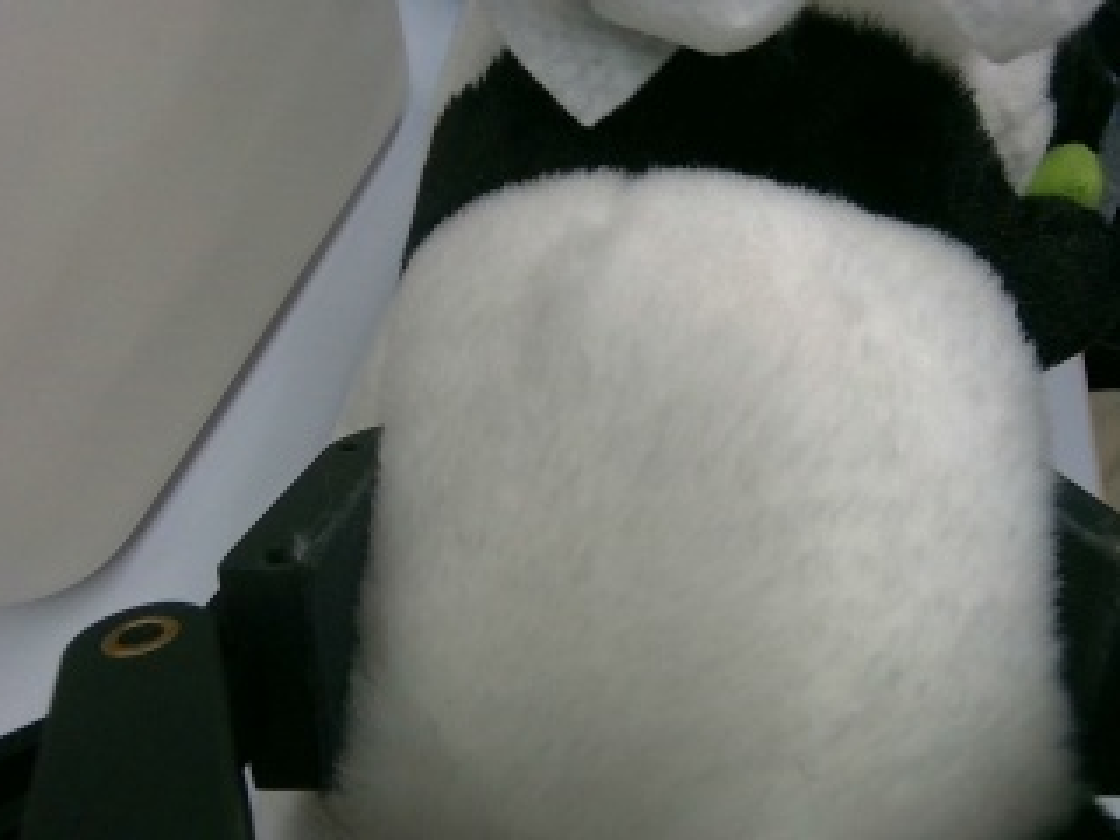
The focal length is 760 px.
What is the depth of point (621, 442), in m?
0.08
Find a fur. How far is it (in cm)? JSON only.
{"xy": [712, 488], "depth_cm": 7.4}
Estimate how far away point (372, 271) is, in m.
0.28
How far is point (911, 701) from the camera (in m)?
0.07
